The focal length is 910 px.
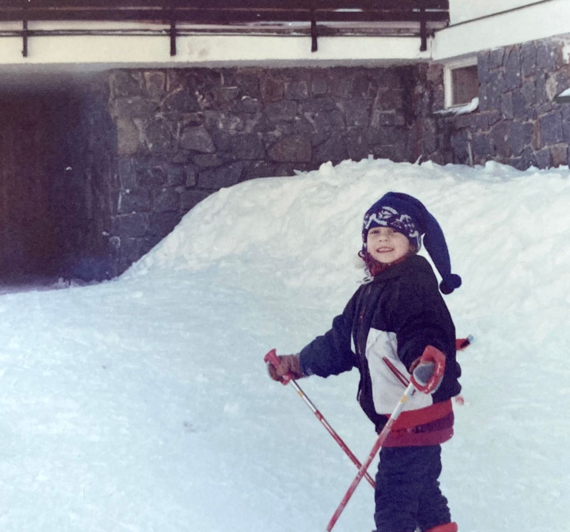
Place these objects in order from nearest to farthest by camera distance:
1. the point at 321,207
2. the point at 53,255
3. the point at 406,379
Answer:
the point at 406,379 → the point at 321,207 → the point at 53,255

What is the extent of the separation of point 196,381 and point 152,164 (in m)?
4.63

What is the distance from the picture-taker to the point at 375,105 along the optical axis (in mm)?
10109

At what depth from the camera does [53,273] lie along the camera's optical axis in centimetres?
1143

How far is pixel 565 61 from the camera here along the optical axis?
27.5 ft

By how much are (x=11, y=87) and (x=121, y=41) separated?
2.61 meters

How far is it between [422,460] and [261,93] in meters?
7.40

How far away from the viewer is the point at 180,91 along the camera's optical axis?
959 cm

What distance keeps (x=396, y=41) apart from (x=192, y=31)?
216cm

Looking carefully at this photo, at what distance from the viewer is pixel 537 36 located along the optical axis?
857cm

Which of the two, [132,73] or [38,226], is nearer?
[132,73]

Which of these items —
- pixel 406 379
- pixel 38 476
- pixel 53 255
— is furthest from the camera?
pixel 53 255

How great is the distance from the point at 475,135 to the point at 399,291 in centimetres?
693

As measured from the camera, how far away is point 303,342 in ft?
20.1

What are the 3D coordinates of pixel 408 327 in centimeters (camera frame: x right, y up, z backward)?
(38, -19, -278)

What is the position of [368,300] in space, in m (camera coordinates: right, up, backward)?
(0.27, -0.11, -2.91)

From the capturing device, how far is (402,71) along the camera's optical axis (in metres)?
10.2

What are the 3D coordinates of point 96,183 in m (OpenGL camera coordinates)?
(-2.19, 0.96, -10.48)

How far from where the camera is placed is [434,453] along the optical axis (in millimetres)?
2882

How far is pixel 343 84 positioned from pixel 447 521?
7.64 m

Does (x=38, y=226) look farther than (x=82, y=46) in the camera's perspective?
Yes

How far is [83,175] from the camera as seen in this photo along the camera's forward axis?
1113 cm
